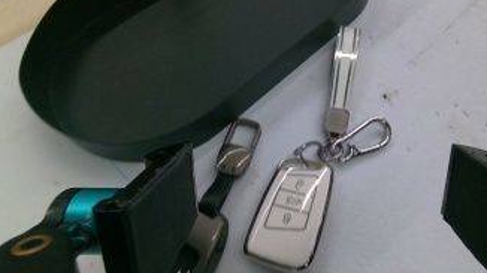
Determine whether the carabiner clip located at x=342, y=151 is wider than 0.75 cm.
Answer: yes
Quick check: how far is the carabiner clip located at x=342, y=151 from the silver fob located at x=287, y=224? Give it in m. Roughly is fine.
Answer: 0.06
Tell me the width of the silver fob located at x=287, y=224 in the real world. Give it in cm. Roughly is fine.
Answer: 4
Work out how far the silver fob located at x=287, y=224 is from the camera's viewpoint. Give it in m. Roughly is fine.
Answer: 0.18
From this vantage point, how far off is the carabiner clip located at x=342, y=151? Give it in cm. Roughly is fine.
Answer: 22
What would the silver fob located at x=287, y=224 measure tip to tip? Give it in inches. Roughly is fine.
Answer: 3
